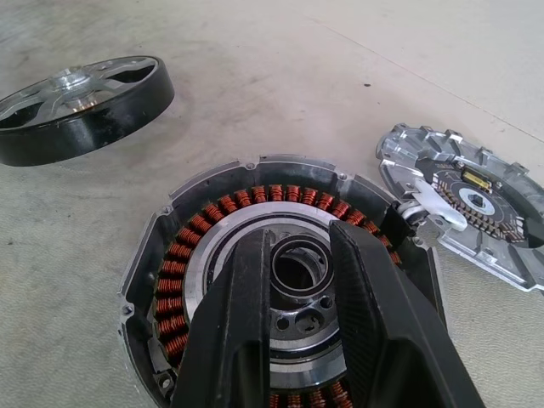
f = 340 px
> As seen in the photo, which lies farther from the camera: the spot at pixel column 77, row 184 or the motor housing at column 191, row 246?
Of the spot at pixel column 77, row 184 and the motor housing at column 191, row 246, the camera is farther from the spot at pixel column 77, row 184.
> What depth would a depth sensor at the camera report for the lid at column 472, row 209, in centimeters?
The depth of the lid at column 472, row 209 is 13.1 centimetres.
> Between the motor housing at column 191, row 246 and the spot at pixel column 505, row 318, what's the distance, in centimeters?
The distance from the motor housing at column 191, row 246 to the spot at pixel column 505, row 318 is 11.6 centimetres.
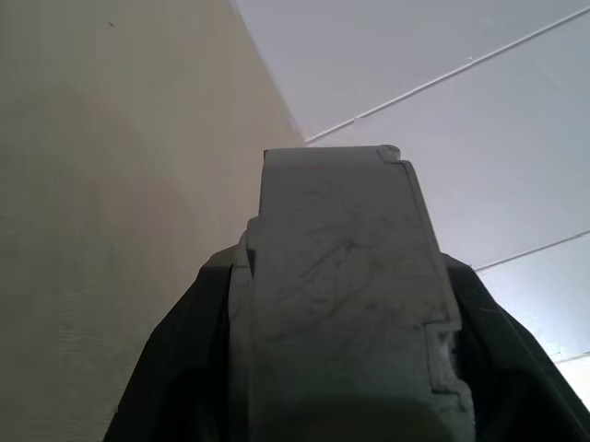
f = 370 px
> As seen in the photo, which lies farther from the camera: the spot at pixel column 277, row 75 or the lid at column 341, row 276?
Of the spot at pixel column 277, row 75 and the lid at column 341, row 276, the camera is farther from the spot at pixel column 277, row 75.
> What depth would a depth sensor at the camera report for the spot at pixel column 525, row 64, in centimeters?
The depth of the spot at pixel column 525, row 64 is 50.7 centimetres.
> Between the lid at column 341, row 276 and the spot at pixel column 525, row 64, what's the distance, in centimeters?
The distance from the lid at column 341, row 276 to the spot at pixel column 525, row 64 is 59.1 centimetres.
